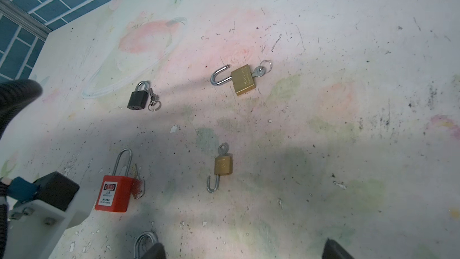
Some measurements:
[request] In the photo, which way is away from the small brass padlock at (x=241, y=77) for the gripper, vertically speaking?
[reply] Down
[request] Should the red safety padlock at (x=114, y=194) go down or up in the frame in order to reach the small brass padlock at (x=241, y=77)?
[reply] Up
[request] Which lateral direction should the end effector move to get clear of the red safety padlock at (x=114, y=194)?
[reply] Right
